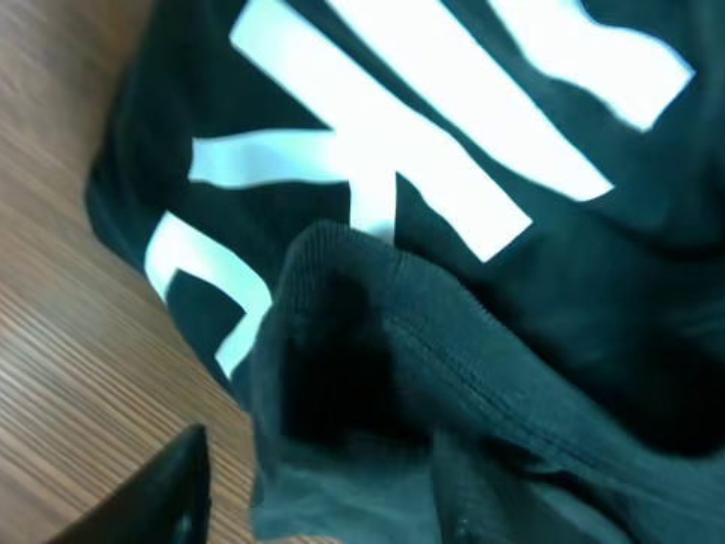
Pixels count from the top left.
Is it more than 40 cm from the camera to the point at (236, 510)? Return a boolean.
false
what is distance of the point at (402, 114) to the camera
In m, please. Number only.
0.120
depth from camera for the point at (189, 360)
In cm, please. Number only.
21.6
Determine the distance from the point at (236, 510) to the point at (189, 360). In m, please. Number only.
0.090
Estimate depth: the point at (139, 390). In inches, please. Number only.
9.0
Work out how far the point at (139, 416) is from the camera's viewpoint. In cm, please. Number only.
23.6
